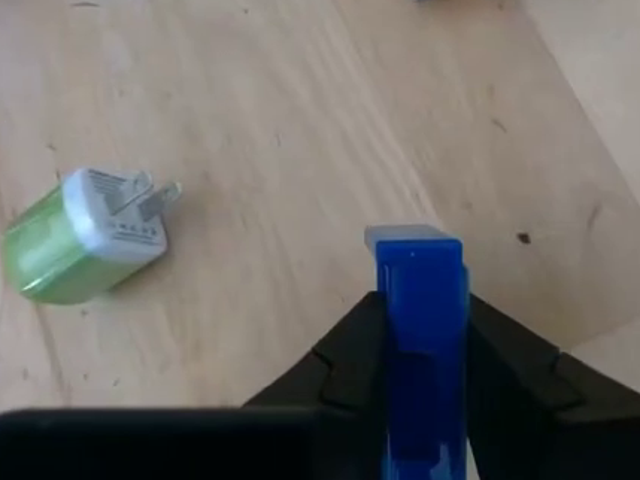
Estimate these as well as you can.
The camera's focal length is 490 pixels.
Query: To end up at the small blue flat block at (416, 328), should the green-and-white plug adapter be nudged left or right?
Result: right
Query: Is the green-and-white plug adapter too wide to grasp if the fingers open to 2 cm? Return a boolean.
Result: true
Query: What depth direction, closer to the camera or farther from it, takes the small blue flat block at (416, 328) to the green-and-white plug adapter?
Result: farther
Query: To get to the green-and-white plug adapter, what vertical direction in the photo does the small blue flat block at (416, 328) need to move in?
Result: up
